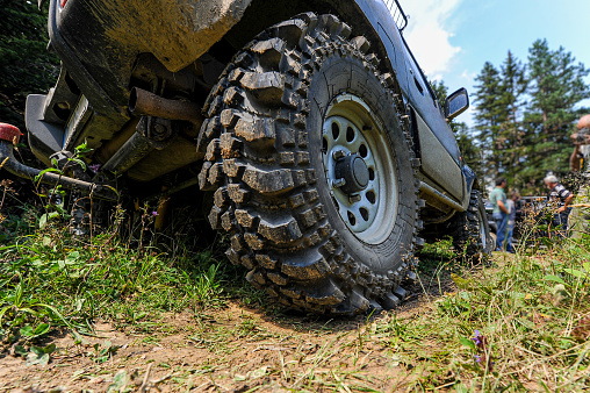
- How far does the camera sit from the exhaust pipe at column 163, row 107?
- around 0.917 m
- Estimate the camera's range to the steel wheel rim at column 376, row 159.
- around 1.188 m
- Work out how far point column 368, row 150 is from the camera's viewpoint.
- around 1.167 m
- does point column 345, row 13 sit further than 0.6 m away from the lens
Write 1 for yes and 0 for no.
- 1
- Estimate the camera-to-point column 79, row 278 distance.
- around 0.959 m
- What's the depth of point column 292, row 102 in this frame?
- around 0.831 m
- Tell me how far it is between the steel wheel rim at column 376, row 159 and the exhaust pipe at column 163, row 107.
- around 0.661 m
